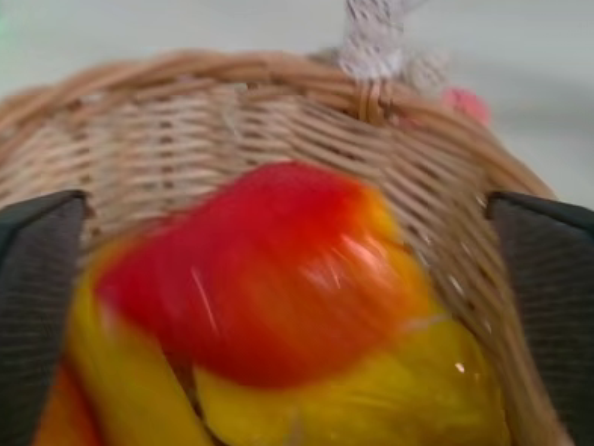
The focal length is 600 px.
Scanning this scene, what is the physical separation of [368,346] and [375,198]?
0.041m

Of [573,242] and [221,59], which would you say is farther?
[221,59]

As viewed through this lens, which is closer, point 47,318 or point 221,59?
point 47,318

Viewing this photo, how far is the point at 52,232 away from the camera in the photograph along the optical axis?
8.6cm

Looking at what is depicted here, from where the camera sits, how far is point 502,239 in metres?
0.104

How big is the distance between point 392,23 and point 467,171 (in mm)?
52

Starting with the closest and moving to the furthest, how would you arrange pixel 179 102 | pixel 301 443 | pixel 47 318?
pixel 47 318 < pixel 301 443 < pixel 179 102

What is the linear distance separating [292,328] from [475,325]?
0.069m

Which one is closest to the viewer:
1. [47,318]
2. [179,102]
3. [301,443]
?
[47,318]

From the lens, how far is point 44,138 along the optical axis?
0.664 ft

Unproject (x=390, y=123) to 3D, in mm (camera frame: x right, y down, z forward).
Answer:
(31, -33, 200)

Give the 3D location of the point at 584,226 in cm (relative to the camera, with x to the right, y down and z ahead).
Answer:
(3.7, 0.0, 8.1)

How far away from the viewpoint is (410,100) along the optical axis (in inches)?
7.65

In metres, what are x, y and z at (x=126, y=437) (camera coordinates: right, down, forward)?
(-0.048, 0.061, 0.170)

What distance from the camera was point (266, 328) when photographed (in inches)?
6.24

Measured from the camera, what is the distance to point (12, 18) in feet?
1.333

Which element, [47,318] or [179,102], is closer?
[47,318]

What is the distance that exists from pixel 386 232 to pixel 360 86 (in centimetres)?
5.6

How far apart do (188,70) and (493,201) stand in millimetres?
137

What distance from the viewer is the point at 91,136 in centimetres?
21.5

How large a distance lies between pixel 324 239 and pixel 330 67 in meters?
0.073

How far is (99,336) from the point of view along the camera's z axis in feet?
0.613

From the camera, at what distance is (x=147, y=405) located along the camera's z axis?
0.174 m
